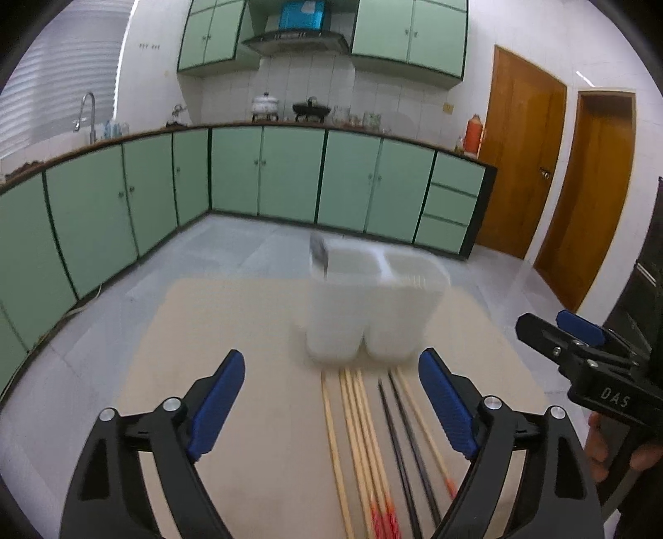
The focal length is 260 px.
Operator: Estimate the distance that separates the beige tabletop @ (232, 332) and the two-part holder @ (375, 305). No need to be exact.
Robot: 0.19 m
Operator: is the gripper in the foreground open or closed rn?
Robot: open, nothing between the jaws
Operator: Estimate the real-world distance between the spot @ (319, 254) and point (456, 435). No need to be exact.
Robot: 0.22 m
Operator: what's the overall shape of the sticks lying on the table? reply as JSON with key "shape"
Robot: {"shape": "long and thin"}
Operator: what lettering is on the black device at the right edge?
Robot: "DAS" in light letters
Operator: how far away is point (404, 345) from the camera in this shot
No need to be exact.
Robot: 0.30 m
